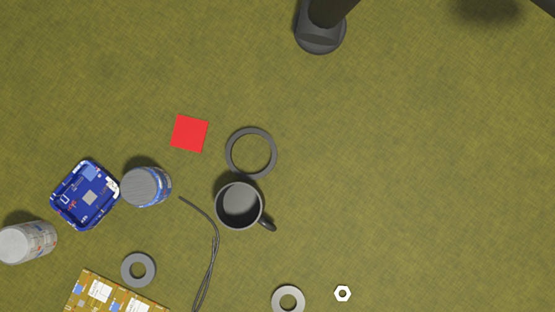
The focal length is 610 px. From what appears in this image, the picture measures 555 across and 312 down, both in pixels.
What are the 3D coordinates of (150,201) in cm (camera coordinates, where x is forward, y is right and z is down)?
(102.4, -21.2, 7.6)

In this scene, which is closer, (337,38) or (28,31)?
(337,38)

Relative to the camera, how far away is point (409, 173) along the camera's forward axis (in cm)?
113.3

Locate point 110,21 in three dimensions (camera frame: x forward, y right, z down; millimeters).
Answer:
(1154, -314, -252)

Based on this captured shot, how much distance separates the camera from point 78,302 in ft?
3.719

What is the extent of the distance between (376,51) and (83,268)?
0.676 m

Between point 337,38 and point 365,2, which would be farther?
point 365,2

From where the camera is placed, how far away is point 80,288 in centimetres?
113.4

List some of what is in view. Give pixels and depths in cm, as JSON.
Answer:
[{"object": "mug", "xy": [241, 207], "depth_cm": 113.6}, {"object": "jar", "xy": [145, 186], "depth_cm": 102.4}, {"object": "nut", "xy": [345, 296], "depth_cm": 112.0}]

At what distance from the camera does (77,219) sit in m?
1.137

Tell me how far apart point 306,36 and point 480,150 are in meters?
0.387

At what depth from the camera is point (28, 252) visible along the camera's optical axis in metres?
1.028

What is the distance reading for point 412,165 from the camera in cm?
113.3

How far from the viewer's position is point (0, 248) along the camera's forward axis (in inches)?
40.45

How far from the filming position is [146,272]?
112.3cm

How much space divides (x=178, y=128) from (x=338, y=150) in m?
0.300

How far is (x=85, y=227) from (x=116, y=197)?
0.254 ft

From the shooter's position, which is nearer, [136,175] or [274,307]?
[136,175]
